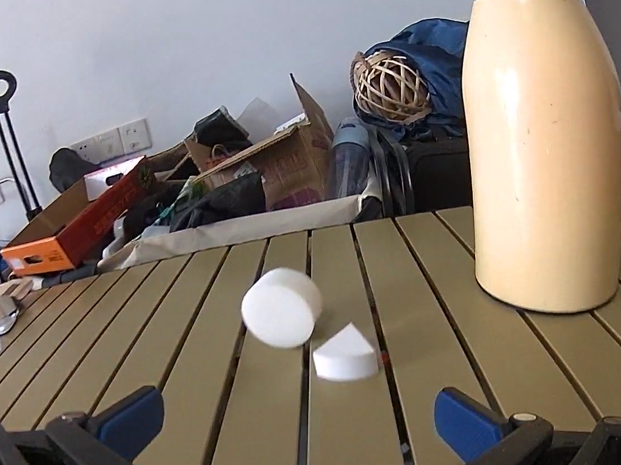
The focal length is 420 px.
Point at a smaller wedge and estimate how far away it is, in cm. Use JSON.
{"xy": [346, 355], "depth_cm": 28.1}
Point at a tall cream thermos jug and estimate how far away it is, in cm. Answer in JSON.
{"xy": [544, 135], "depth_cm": 23.8}
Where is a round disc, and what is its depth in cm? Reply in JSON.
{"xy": [281, 315], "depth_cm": 32.9}
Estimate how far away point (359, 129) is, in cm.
73.4
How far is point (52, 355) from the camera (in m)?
0.42
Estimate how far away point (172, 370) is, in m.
0.34
